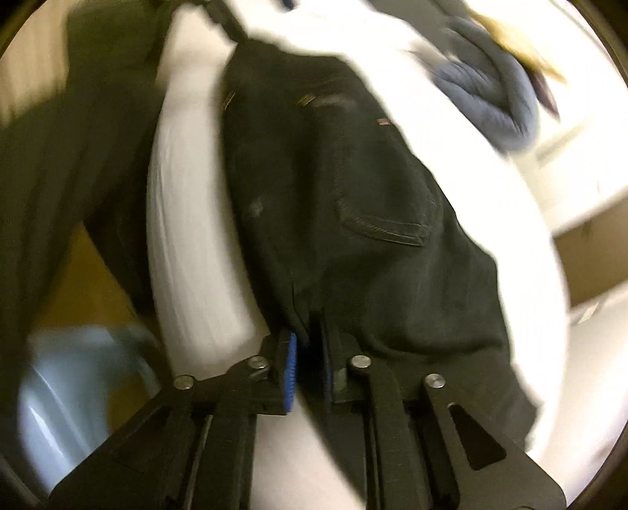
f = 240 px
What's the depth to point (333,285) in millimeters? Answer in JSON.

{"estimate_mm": 139}

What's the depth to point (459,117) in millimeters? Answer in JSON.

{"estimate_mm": 613}

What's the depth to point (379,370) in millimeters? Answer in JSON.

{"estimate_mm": 71}

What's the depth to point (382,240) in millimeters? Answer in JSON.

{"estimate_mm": 149}

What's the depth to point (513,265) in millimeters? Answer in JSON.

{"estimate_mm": 412}

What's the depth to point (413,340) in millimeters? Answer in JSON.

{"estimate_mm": 147}

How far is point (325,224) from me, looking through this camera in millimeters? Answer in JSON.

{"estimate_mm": 142}

